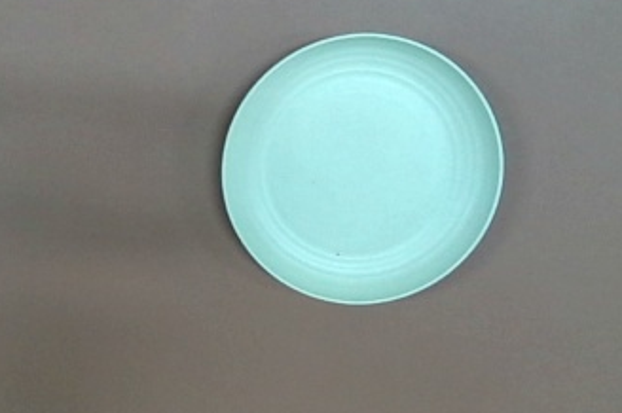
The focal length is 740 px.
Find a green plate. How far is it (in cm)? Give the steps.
Pixel: (363, 156)
Edges: (222, 169), (501, 169)
Size in the image = 501 - 222 = 279 px
Physical size ≈ 22.7 cm
Distance from the camera = focal length · physical size / size in the image = 740 · 22.7 / 279 = 60.2 cm
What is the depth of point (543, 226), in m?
0.618
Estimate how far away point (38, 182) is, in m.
0.656
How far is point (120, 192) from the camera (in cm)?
65.0
